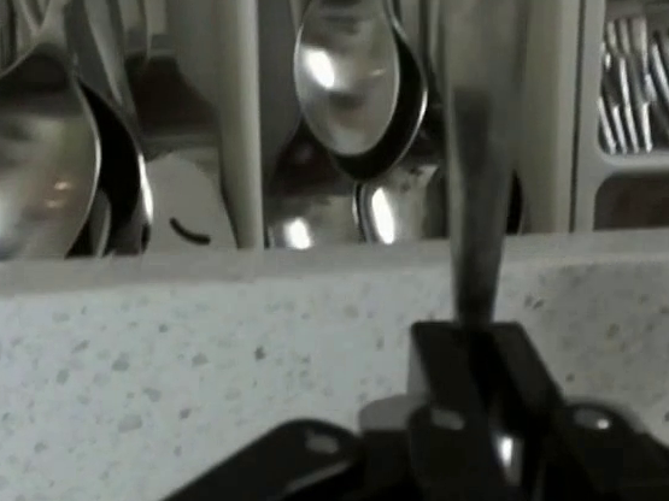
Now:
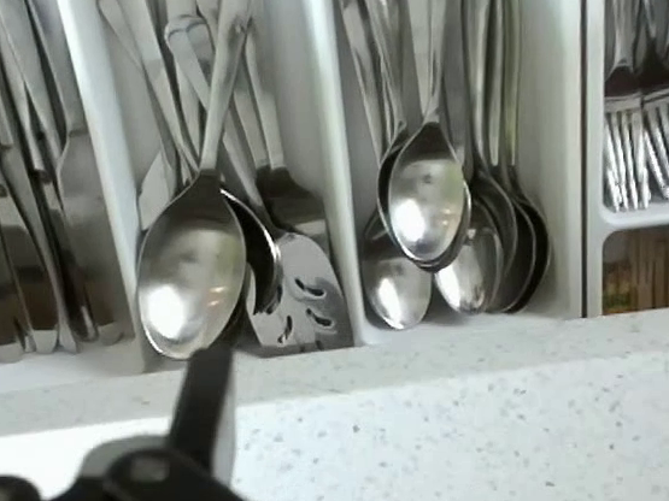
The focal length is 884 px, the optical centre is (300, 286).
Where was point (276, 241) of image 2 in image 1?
[147, 159]
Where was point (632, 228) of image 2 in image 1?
[633, 174]
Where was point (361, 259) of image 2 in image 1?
[267, 196]
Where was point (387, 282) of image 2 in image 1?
[299, 224]
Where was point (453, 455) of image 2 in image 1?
hidden
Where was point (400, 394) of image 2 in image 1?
[342, 289]
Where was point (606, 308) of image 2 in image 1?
hidden
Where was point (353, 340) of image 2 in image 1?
hidden
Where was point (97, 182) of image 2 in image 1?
out of view
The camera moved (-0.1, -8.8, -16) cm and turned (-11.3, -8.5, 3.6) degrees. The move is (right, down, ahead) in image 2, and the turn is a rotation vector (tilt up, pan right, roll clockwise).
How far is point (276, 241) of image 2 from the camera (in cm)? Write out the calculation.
Same point in image 1: (147, 159)
Lens distortion: small
With the camera's turn undone = (147, 159) rotated by (11.3, 8.5, -3.6) degrees = (262, -17)
Parallax in y = -17 - 241 = -258 px
Pixels from centre = -17 - 286 = -303 px
Depth = (focal length · move down - pixels from centre · move ahead) / parallax = (884 · (-8.8) - (-303) · (-16)) / (-258) = (-7779.2 - 4848) / (-258) = -12627.2 / (-258) = 48.9 cm
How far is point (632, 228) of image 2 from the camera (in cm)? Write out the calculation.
Same point in image 1: (633, 174)
Lens distortion: small
With the camera's turn undone = (633, 174) rotated by (11.3, 8.5, -3.6) degrees = (800, -54)
Parallax in y = -54 - 228 = -282 px
Pixels from centre = -54 - 286 = -340 px
Depth = (focal length · move down - pixels from centre · move ahead) / parallax = (884 · (-8.8) - (-340) · (-16)) / (-282) = (-7779.2 - 5440) / (-282) = -13219.2 / (-282) = 46.9 cm
